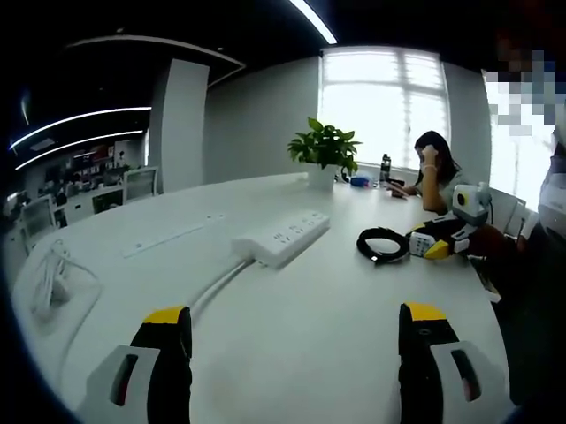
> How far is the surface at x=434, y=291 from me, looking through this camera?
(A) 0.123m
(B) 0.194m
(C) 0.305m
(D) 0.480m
B
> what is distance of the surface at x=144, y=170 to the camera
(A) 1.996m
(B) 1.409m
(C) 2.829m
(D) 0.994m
B
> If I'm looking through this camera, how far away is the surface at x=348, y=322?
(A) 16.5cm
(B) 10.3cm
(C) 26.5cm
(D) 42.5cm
A
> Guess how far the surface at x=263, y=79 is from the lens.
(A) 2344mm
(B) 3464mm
A
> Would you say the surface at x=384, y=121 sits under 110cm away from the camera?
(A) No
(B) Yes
A
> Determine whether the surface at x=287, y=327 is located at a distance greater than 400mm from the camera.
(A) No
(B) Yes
A
